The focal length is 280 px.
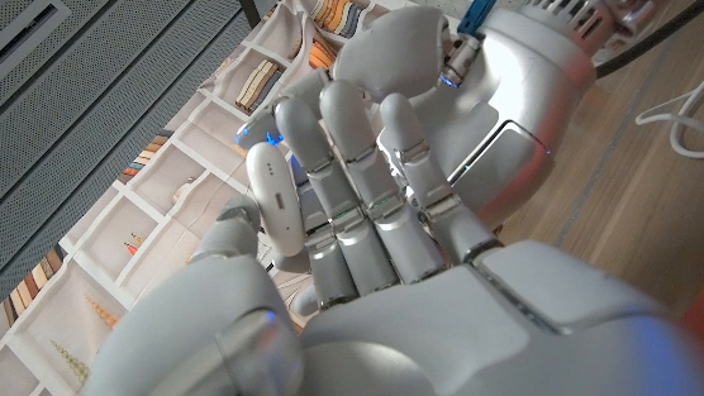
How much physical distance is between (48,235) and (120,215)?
101.6cm

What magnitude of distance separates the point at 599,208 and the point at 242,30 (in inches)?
72.97

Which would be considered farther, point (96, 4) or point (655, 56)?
point (96, 4)

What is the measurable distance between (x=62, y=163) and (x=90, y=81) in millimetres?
359

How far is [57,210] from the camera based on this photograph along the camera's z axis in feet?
4.075

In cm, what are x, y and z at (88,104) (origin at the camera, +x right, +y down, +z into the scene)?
(-111.9, -36.2, 116.8)

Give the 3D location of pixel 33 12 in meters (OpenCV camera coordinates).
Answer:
(-1.056, -0.564, 0.923)

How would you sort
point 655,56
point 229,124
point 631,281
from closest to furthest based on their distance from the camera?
point 631,281 → point 655,56 → point 229,124

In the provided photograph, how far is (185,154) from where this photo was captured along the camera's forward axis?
0.739 metres

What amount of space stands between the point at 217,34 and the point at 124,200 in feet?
3.783

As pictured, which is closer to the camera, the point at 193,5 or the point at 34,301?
the point at 34,301

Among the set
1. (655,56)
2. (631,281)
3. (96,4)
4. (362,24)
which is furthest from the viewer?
(96,4)

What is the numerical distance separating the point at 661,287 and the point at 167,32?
170.2cm

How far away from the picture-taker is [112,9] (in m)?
1.091

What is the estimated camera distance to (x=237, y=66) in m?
0.830

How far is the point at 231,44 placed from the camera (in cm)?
163.5

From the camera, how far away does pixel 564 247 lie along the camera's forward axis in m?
0.338

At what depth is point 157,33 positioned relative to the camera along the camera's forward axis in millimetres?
1266

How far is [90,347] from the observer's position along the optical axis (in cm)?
58.1

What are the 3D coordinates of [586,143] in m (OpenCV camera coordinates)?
(0.385, -0.081, 0.485)

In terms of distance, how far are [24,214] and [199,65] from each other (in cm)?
99.7

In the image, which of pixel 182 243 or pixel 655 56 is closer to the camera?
pixel 655 56

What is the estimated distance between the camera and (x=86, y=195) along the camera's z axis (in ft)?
4.356
